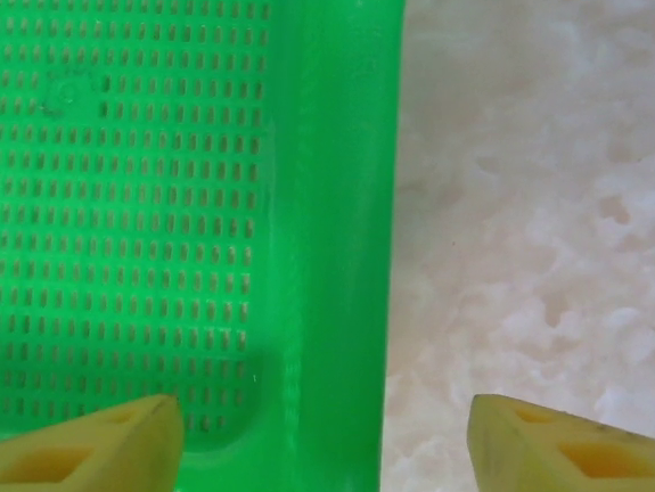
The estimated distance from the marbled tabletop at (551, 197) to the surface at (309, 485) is 6.1 inches.
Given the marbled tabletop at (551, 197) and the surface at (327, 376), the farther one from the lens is the marbled tabletop at (551, 197).
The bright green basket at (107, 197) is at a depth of 7.4 inches.
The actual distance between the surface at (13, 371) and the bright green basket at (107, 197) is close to 3.3 inches.
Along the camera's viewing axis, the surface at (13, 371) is 7.4 inches out.
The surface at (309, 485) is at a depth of 3.6 inches.
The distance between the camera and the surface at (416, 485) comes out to 7.2 inches.
